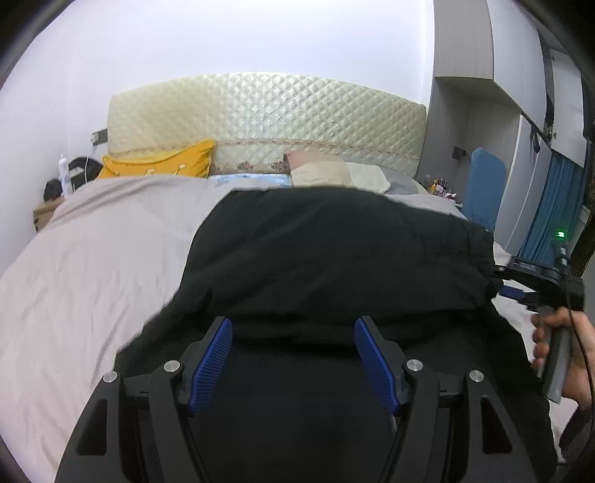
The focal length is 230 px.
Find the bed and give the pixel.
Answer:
[93, 267]

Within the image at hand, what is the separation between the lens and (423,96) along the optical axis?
3.161 feet

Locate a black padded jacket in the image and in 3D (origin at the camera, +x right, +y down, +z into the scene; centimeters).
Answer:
(334, 252), at (3.9, -0.7, 22.9)

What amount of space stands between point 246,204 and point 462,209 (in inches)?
42.87

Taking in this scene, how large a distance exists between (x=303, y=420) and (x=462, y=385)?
0.525 feet

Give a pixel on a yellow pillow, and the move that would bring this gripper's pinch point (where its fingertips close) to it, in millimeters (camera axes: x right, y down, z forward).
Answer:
[167,161], offset (-558, -469, 695)

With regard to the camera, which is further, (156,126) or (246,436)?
(156,126)

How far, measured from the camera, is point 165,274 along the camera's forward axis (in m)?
0.366

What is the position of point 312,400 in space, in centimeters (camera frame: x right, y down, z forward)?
(1.7, 13.6, 19.1)

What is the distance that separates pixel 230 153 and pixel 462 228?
1020 millimetres

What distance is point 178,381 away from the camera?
6.8cm

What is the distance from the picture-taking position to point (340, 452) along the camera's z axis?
0.488 ft

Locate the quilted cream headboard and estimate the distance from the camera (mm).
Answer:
(268, 110), 906 mm

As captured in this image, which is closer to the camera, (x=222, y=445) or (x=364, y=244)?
(x=222, y=445)

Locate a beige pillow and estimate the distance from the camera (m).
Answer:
(334, 172), 0.858 m

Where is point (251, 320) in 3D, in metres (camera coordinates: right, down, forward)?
(-0.041, 0.057, 0.208)

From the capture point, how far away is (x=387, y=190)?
851 mm

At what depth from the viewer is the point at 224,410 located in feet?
0.576

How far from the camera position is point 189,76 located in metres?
0.736

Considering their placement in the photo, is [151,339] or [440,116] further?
[440,116]

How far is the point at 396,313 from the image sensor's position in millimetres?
216
